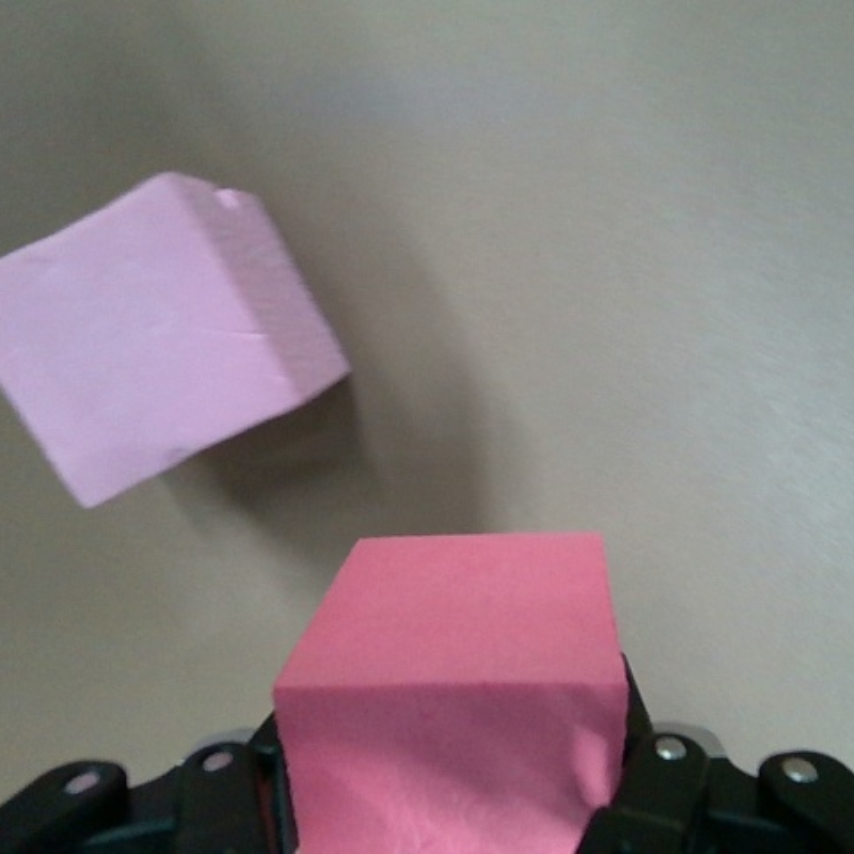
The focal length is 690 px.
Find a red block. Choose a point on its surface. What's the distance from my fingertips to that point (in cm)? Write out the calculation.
Where the fingertips would meet: at (469, 680), depth ≈ 16.4 cm
Red block: at (449, 692), depth ≈ 10.9 cm
Forward = object depth − fingertip depth = 10.9 − 16.4 = -5.5 cm
Right of the fingertips ≈ 0.0 cm
Down from the fingertips ≈ -1.8 cm
Straight-line distance = √(forward² + right² + down²) = √((-5.5)² + 0.0² + (-1.8)²) = 5.8 cm
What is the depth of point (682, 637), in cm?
24.1
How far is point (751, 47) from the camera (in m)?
0.194
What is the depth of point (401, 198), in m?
0.206
